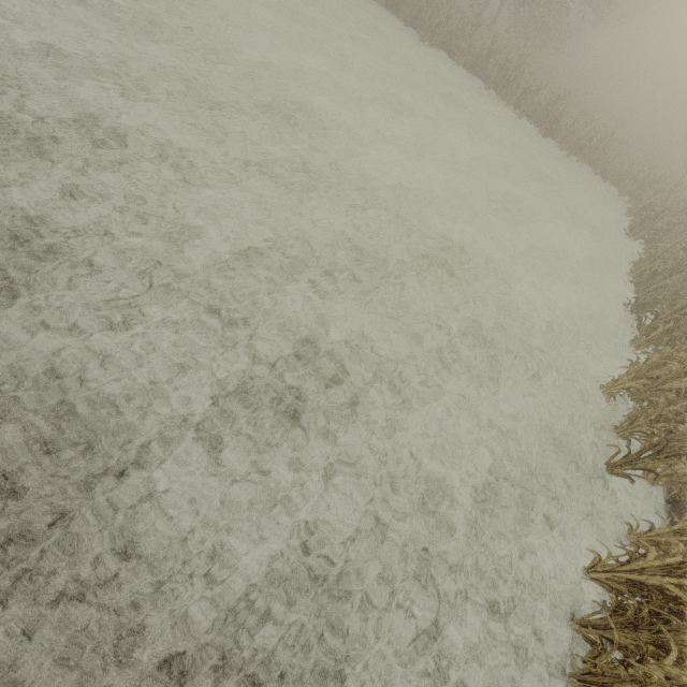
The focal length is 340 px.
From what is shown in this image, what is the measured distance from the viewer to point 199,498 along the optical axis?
356cm

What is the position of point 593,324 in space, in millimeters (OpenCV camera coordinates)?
(7209, -543, 9922)

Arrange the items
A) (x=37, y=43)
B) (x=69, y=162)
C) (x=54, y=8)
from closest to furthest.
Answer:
(x=69, y=162), (x=37, y=43), (x=54, y=8)

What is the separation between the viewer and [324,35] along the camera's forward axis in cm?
1344

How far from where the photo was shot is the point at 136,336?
4.14 meters

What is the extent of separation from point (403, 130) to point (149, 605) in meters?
13.6

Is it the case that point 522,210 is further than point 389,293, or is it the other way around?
point 522,210

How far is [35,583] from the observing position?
2766 mm

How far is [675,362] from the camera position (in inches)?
277

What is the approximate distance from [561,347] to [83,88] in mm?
11179

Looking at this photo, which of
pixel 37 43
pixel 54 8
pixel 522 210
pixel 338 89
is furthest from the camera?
pixel 522 210

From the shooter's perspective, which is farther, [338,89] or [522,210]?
[522,210]

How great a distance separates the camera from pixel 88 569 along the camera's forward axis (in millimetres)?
2938

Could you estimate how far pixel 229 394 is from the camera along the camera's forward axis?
4.27 m

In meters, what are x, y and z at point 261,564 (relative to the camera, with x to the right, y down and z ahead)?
(-0.84, 2.25, 3.50)

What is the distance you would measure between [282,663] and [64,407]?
3234mm

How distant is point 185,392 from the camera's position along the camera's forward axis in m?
4.05

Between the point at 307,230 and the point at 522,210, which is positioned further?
the point at 522,210

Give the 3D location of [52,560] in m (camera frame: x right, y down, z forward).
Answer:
(-2.43, 1.82, 2.87)

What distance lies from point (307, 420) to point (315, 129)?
7.97 m

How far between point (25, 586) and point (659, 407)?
937 cm

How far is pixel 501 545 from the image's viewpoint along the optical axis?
15.8 ft

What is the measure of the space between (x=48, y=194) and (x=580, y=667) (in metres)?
9.04
